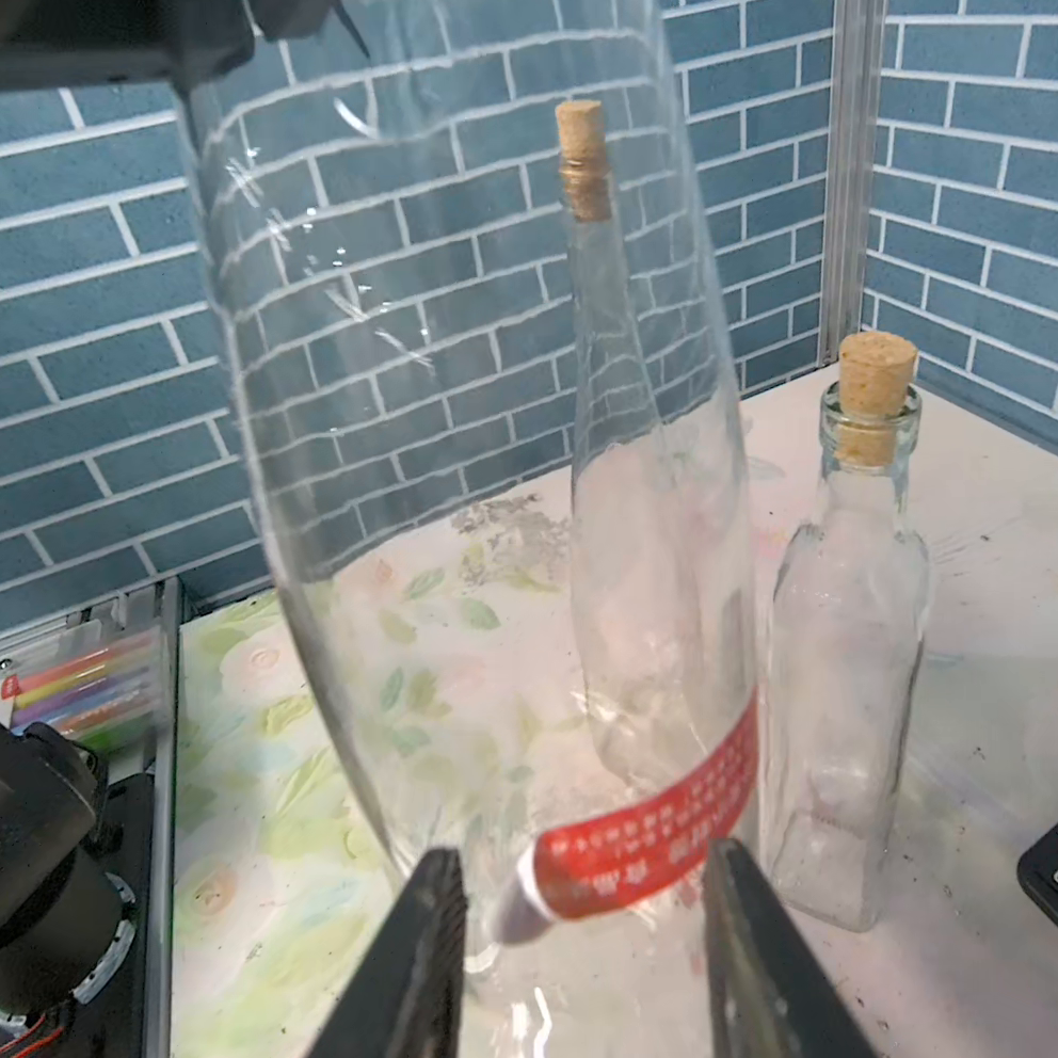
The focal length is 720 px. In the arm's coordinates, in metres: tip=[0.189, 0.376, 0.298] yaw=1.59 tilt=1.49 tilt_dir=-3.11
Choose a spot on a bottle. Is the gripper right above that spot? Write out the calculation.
Bottle: pixel (856, 563)
Where the gripper would land: below the image
Error right in the image ≈ 0.091 m
Error up in the image ≈ 0.146 m
Image right, in the arm's axes = (cos(yaw), sin(yaw)) = (cos(1.59), sin(1.59)) = (-0.019, 1.000)
Image up, in the arm's axes = (-sin(yaw), cos(yaw)) = (-1.000, -0.019)
Move = error right × image right + error up × image up = 0.091 × (-0.019, 1.000) + 0.146 × (-1.000, -0.019) = (-0.148, 0.088) m
Goal = tip + move = (0.189, 0.376) + (-0.148, 0.088) = (0.041, 0.464) m
Distance to move = √((-0.148)² + 0.088²) = 0.172 m
Lined up (within 0.02 m)? 0.172 ≥ 0.02, so no
